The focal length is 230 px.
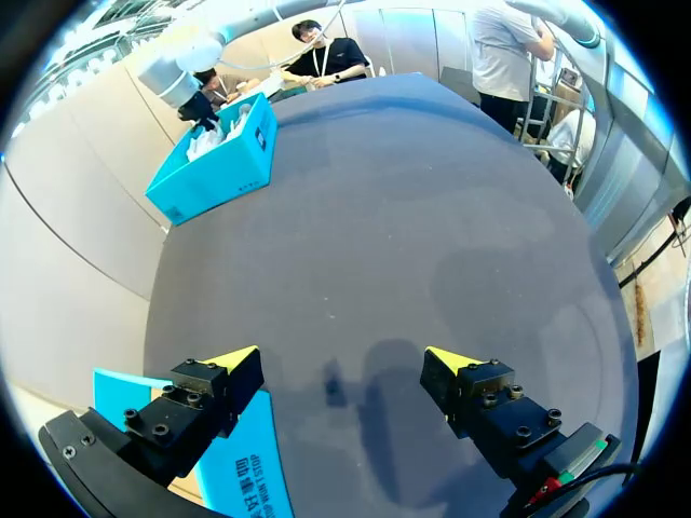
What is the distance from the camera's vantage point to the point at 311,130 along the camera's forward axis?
56.5cm

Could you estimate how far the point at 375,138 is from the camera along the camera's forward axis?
0.477 meters

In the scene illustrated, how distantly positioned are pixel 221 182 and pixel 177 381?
0.475 m

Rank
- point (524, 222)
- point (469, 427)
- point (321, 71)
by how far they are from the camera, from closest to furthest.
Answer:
point (469, 427), point (524, 222), point (321, 71)

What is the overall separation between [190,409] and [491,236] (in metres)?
0.383

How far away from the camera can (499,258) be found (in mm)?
279

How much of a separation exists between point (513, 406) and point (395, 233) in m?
0.304

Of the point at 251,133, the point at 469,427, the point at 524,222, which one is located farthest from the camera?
the point at 251,133

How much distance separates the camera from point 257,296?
333 mm

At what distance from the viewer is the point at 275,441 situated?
0.714ft

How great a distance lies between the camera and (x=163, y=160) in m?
1.566

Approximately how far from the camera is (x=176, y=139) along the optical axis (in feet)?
5.453

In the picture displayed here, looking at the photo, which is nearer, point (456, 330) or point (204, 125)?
point (456, 330)

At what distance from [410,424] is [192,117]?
81.4cm

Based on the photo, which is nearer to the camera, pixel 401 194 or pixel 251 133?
pixel 401 194

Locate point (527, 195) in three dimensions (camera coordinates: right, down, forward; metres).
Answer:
(0.353, -0.132, 0.318)

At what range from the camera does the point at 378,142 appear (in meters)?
0.465

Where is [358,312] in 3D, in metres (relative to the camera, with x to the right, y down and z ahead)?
(0.020, 0.062, 0.289)

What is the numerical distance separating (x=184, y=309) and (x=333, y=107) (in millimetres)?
721

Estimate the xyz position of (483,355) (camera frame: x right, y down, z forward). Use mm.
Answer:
(171, 111, 225)

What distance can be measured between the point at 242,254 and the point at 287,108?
68.5cm

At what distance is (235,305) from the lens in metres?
0.333

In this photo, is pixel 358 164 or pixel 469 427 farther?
pixel 358 164
